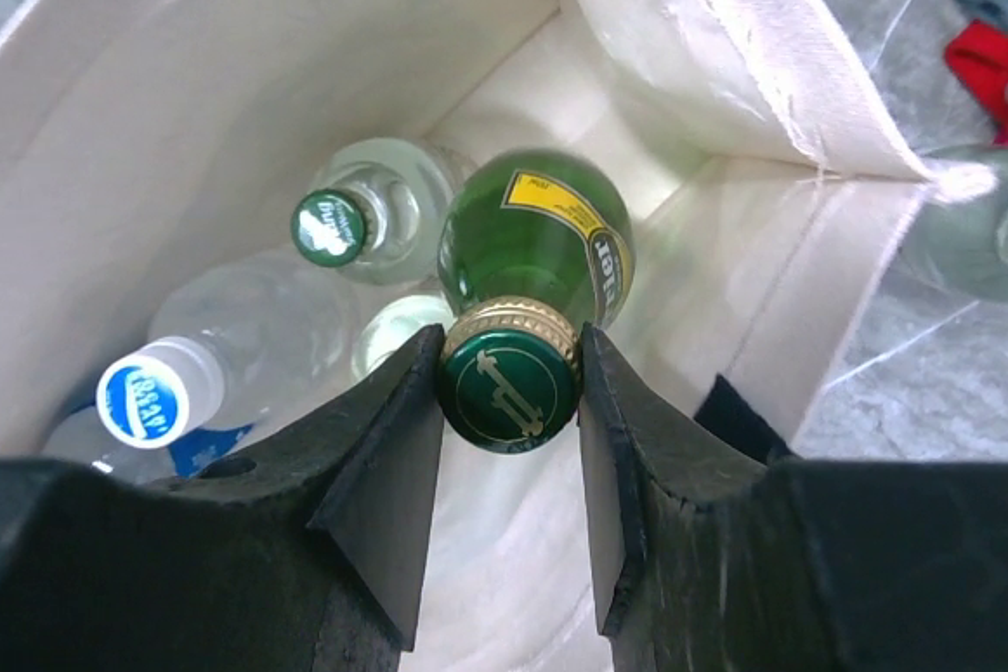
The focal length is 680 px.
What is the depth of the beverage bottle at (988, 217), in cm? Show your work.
Actual span ~ 6.1 cm
Opposite edges: (988, 146), (988, 299)
Span in the image = 299 - 146 = 153 px
Depth = focal length * actual span / span in the image = 680 * 6.1 / 153 = 27.1 cm
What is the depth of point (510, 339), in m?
0.123
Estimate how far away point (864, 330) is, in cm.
39.1
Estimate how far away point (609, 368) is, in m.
0.119
